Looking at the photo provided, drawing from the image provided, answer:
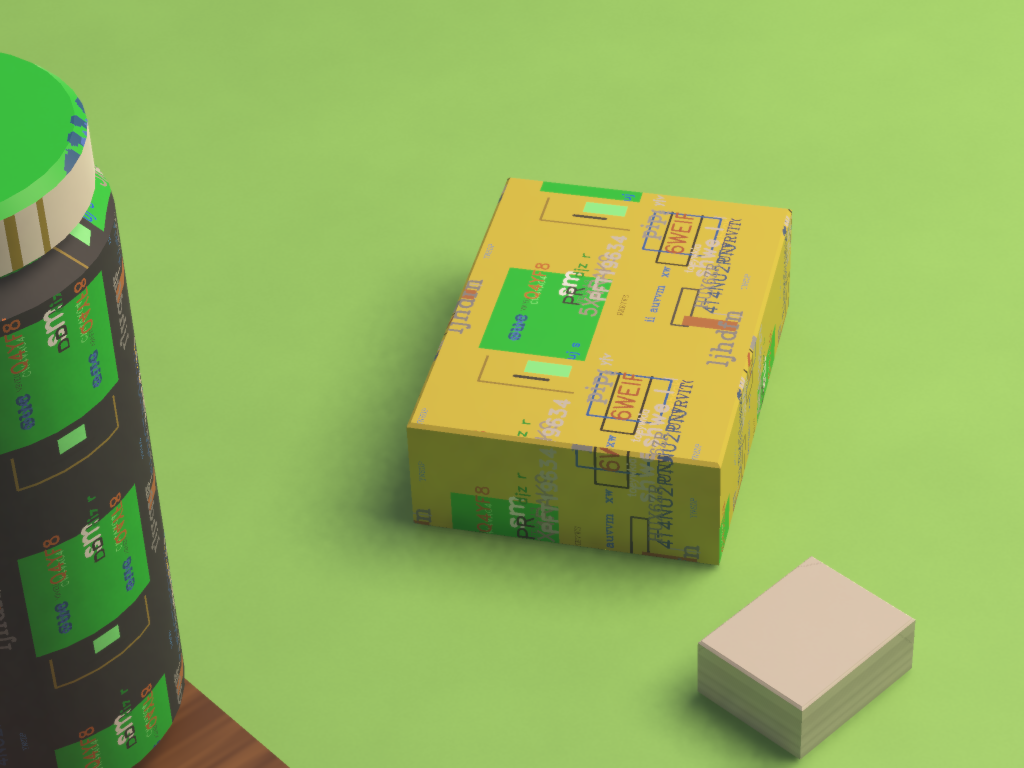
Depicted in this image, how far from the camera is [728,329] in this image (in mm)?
637

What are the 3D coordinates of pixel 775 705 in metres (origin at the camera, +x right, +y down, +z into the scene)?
(0.052, 0.064, 0.575)

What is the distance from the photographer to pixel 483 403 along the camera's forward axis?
24.44 inches

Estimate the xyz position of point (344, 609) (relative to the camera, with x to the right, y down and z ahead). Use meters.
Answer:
(-0.036, 0.048, 0.616)

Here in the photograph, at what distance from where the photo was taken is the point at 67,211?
498mm

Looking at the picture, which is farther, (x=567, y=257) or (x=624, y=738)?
(x=567, y=257)

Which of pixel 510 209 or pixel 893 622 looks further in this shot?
pixel 510 209

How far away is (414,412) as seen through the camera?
619mm

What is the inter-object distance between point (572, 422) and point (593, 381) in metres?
0.014

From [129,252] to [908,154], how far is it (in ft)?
0.648

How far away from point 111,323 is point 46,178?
0.118 feet

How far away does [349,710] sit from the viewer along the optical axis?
59.3cm

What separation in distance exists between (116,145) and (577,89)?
0.398ft

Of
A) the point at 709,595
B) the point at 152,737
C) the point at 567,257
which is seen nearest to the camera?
the point at 152,737

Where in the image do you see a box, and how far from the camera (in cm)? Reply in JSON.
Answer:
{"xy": [603, 371], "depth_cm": 62.8}

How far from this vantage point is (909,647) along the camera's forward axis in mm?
591

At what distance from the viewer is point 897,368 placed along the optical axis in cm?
67.1

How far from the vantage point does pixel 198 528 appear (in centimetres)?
63.7
